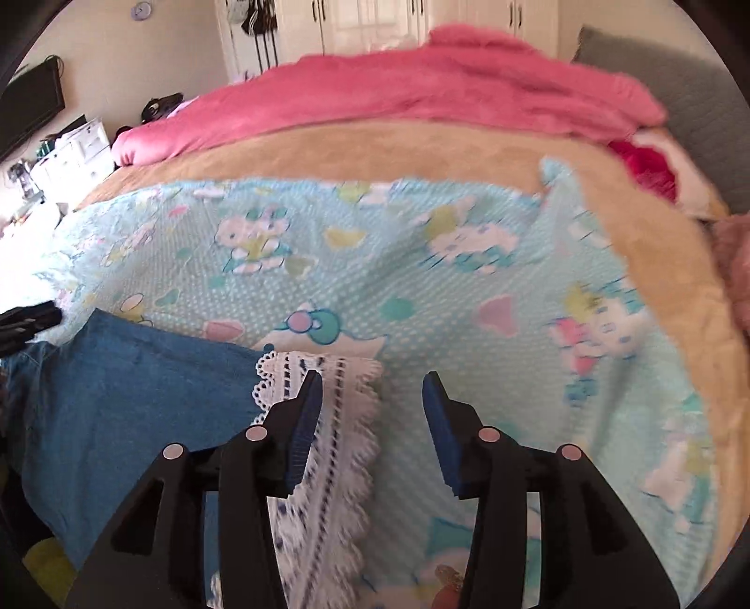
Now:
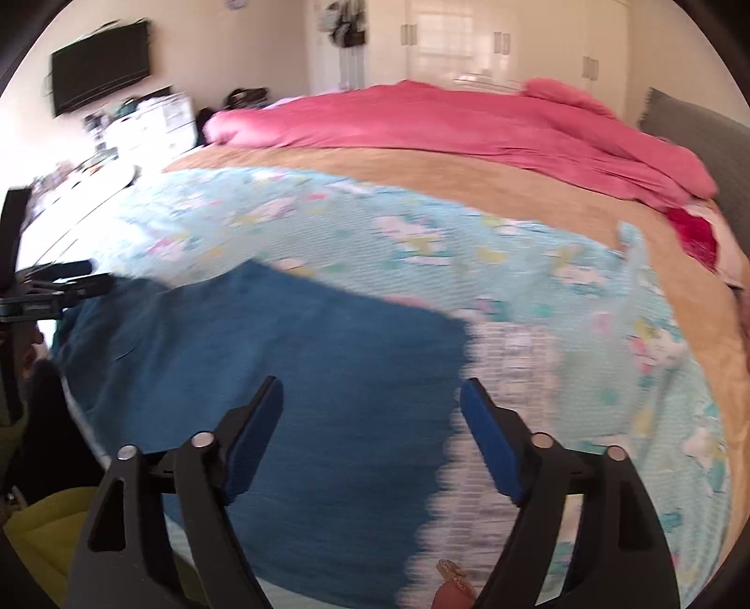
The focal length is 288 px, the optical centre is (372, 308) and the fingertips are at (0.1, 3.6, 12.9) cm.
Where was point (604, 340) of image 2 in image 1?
[503, 337]
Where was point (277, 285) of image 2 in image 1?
[112, 333]
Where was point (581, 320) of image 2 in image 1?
[465, 312]
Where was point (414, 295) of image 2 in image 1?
[229, 319]
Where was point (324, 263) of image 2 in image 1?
[159, 294]
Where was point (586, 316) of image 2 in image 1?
[474, 305]
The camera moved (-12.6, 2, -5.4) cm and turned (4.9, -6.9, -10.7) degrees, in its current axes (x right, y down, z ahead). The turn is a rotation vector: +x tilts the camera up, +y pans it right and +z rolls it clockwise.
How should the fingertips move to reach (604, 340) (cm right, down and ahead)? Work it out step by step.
Same point in image 1: (503, 337)
Lens distortion: too large to triangulate
Depth by eye: about 20.8 cm
Right of the camera: about 22.2 cm
Down from the camera: about 3.1 cm
From the fingertips = (right, down, depth) - fingertips = (22.2, 3.1, 20.8) - (0.1, 3.6, 12.9) = (22.1, -0.5, 7.9) cm
Between the fingers? no
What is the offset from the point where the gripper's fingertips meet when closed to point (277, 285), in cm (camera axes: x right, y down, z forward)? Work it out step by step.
Same point in image 1: (112, 333)
Lens distortion: too large to triangulate
Depth by eye: about 26.0 cm
Right of the camera: about -8.9 cm
Down from the camera: about -2.1 cm
From the fingertips = (right, down, depth) - fingertips = (-8.9, -2.1, 26.0) - (0.1, 3.6, 12.9) = (-9.0, -5.7, 13.1) cm
Between the fingers? no
